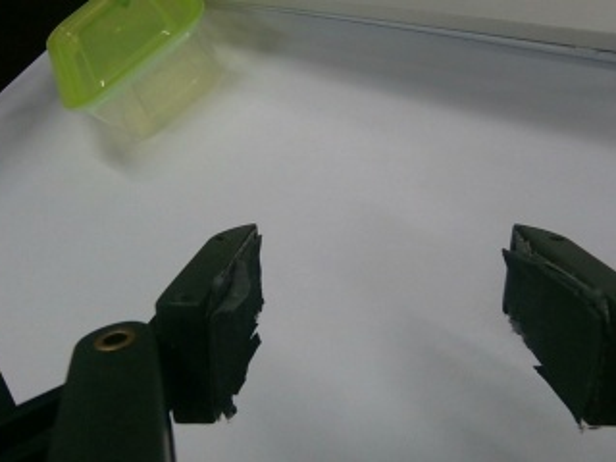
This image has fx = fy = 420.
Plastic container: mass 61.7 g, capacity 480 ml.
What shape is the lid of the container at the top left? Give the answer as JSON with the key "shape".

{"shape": "rectangle with rounded corners"}

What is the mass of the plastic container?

The plastic container has a mass of 61.7 g.

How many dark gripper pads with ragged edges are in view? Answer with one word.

Two

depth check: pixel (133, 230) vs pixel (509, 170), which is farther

Pixel (133, 230), it's more distant.

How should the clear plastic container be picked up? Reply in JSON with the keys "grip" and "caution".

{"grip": "hold it gently by two opposite sides of the body", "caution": "don't lift it by the lid, which could come off, and don't squeeze the thin plastic hard"}

